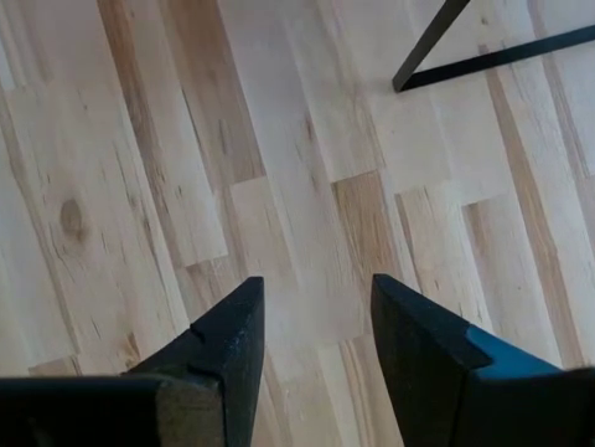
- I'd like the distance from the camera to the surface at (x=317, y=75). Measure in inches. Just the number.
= 12.0
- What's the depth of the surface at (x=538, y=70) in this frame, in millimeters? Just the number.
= 308
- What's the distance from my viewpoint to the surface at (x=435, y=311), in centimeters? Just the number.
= 8.4
